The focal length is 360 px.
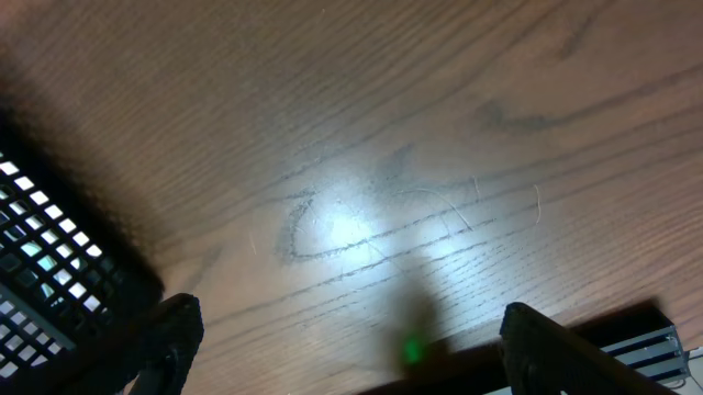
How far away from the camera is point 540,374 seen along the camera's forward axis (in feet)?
0.256

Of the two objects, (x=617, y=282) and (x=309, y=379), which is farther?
(x=309, y=379)

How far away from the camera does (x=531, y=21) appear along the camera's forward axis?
0.194 m

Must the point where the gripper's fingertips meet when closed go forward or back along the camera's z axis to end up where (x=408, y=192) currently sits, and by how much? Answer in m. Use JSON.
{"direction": "forward", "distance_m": 0.148}

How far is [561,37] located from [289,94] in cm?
15.9

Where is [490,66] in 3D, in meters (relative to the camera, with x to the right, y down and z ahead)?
(0.082, -0.075, 0.206)

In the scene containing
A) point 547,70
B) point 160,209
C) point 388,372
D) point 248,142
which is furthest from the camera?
point 388,372

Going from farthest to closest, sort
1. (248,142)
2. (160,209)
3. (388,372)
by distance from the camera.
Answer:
1. (388,372)
2. (160,209)
3. (248,142)

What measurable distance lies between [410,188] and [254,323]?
0.177 meters

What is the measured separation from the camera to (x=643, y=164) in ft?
0.732

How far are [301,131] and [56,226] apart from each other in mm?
176

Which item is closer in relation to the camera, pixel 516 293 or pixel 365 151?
pixel 365 151

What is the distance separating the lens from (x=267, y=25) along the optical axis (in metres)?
0.204

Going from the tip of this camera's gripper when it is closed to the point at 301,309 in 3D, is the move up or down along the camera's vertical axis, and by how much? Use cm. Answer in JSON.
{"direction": "down", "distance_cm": 5.9}

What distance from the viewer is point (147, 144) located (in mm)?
241

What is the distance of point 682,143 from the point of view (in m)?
0.216

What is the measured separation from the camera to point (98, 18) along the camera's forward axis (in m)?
0.209

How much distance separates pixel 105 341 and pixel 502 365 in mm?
314

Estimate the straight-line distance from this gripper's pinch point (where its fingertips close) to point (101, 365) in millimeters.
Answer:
54

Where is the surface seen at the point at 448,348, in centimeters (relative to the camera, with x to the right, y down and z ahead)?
(8.5, 12.9, 30.0)

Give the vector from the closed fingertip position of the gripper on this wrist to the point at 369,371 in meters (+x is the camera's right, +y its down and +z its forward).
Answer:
(0.019, 0.122, 0.223)

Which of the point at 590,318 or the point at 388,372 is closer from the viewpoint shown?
the point at 590,318

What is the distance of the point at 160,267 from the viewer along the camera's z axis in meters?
0.284

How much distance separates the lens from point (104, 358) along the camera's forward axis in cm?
6.5

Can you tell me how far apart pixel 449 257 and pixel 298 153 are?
0.436 feet

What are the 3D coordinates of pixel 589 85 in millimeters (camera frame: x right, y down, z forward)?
(141, -65, 206)

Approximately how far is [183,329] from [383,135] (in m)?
0.168
